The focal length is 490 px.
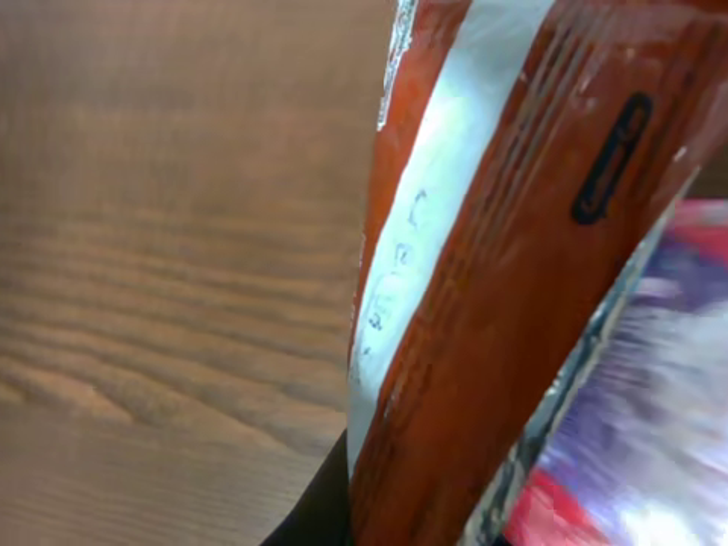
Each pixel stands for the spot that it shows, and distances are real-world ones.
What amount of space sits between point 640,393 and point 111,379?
21.5 cm

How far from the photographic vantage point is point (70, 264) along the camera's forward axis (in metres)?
0.242

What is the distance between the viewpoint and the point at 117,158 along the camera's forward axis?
0.796ft

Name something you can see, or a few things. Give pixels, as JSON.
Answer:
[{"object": "orange-red foil packet", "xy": [505, 258]}]

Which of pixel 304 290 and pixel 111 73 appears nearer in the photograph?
pixel 304 290

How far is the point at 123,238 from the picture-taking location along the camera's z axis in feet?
0.775

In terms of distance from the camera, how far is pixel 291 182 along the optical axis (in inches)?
8.51

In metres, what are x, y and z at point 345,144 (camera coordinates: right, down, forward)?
(-0.008, -0.055, 0.212)

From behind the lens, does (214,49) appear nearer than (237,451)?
No

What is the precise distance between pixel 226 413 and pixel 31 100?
194mm

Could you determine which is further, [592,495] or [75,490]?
[75,490]

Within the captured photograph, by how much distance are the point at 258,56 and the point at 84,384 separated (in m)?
0.171

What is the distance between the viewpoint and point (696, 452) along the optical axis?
11.0 centimetres

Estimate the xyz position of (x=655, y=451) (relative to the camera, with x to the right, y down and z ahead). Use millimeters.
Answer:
(69, 42, 113)

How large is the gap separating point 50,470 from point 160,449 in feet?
0.193

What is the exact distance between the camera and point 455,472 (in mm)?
70

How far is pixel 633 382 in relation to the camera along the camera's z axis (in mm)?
116

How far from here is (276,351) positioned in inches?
8.21
